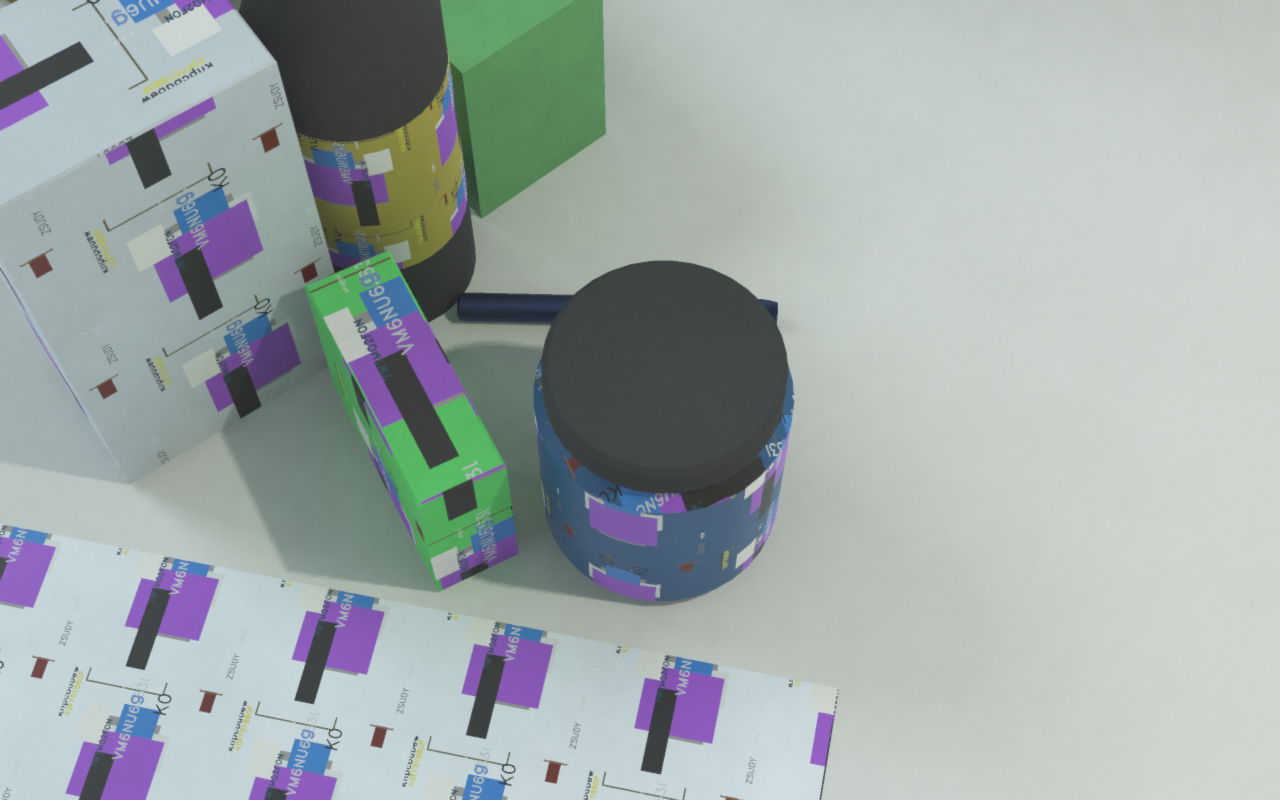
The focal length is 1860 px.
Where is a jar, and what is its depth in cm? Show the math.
Position in the image: (662, 428)
Edge pixels: (536, 430), (789, 430)
Apparent span = 789 - 536 = 253 px
Physical span ≈ 7.6 cm
Depth = focal length · physical span / apparent span = 1860 · 7.6 / 253 = 55.9 cm
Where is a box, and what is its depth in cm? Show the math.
Position in the image: (415, 419)
Edge pixels: (341, 270), (491, 566)
Apparent span = √((491 - 341)² + (566 - 270)²) = 332 px
Physical span ≈ 10.8 cm
Depth = focal length · physical span / apparent span = 1860 · 10.8 / 332 = 60.5 cm
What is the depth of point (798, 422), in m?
0.64
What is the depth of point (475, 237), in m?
0.68
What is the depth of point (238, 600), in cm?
61.2
